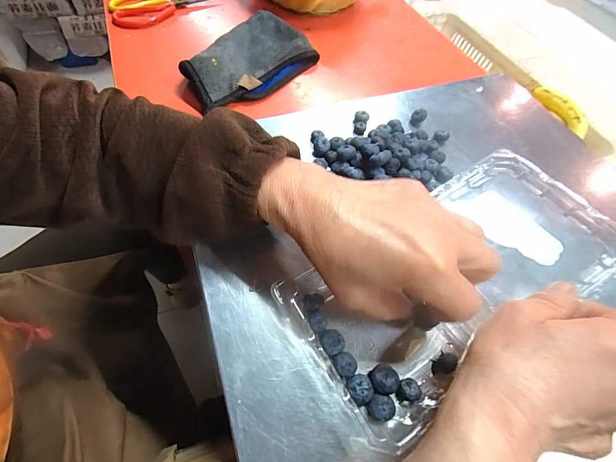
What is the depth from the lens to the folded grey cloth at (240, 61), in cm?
48.1
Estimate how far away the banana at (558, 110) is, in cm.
76.1
